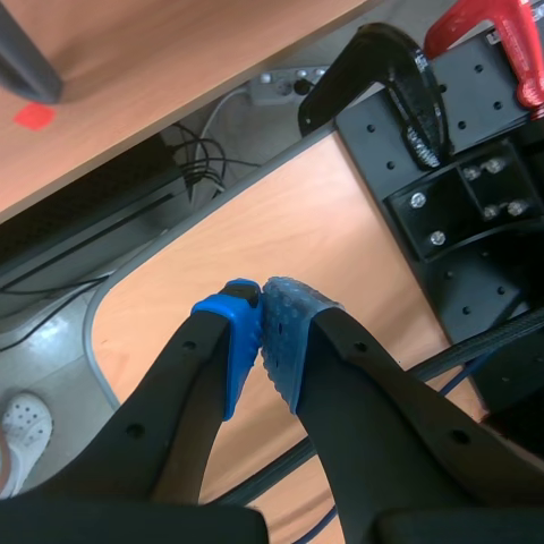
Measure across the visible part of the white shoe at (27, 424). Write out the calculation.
Physical size ~ 19.0 cm
Edge pixels: (27, 392), (27, 475)
Size in the image = 475 - 392 = 83 px
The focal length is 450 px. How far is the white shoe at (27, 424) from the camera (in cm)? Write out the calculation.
Distance = focal length * physical size / size in the image = 450 * 19.0 / 83 = 103.0 cm
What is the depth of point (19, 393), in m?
1.002
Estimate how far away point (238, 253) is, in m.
0.322
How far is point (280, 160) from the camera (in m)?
0.321
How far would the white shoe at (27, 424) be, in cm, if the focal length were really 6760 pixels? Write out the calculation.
Distance = focal length * physical size / size in the image = 6760 * 19.0 / 83 = 1547.5 cm
